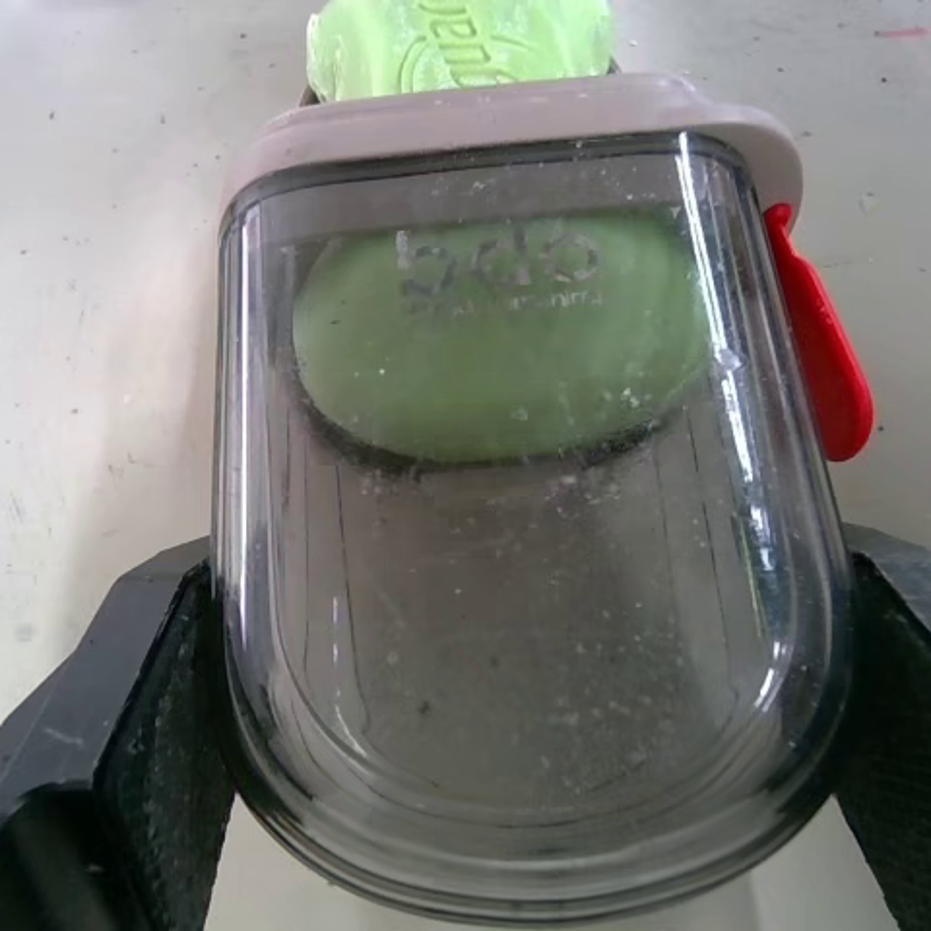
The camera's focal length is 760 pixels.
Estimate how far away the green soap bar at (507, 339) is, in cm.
8.3
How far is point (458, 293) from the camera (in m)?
0.09
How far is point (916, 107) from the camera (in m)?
0.17
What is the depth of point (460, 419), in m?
0.08
